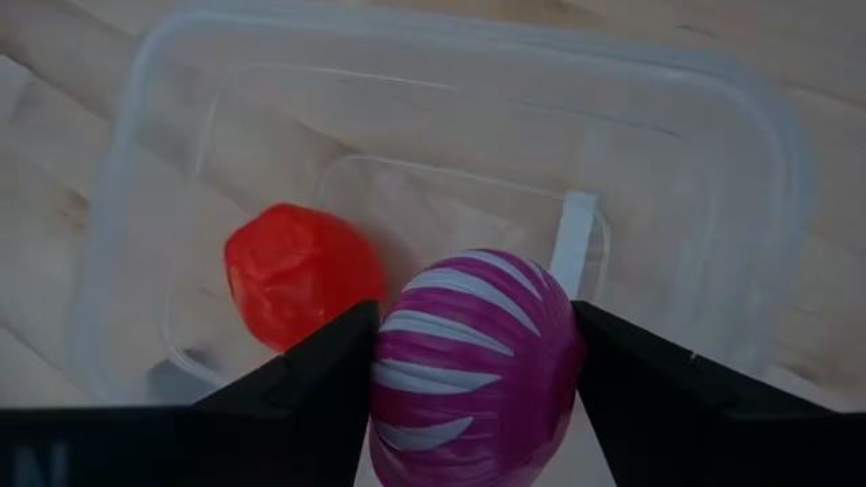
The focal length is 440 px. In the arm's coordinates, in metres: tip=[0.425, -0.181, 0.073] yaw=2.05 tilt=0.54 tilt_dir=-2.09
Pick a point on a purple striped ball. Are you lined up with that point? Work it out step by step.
Purple striped ball: at (479, 346)
Where the gripper would land: (476, 324)
Error right in the image ≈ 0.006 m
Error up in the image ≈ -0.003 m
Image right, in the arm's axes = (cos(yaw), sin(yaw)) = (cos(2.05), sin(2.05)) = (-0.461, 0.887)
Image up, in the arm's axes = (-sin(yaw), cos(yaw)) = (-0.887, -0.461)
Move = error right × image right + error up × image up = 0.006 × (-0.461, 0.887) + (-0.003) × (-0.887, -0.461) = (0.000, 0.007) m
New position = tip + move = (0.425, -0.181) + (0.000, 0.007) = (0.425, -0.174) m
Distance to move = √(0.000² + 0.007²) = 0.007 m
Lined up (within 0.02 m)? 0.007 < 0.02, so yes
